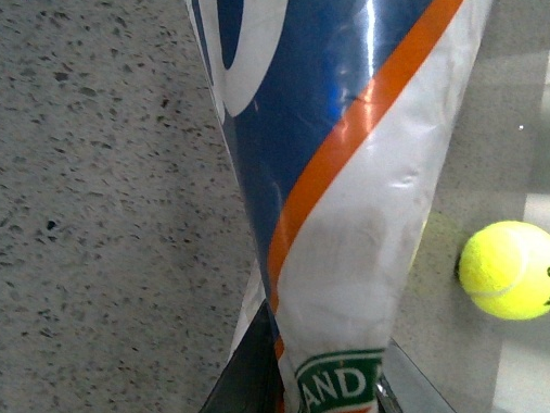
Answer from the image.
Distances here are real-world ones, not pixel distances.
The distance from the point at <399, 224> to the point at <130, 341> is 11.2 centimeters.
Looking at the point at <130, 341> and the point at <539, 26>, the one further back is the point at <539, 26>.
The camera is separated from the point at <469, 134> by 31.1 centimeters.
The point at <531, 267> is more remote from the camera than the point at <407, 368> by 19.8 centimeters.
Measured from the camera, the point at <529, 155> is 40.6 centimeters away.
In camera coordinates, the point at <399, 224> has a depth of 6.3 centimeters.
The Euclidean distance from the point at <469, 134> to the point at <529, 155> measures 13.7 centimeters.
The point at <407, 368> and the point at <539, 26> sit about 42.2 centimeters from each other.
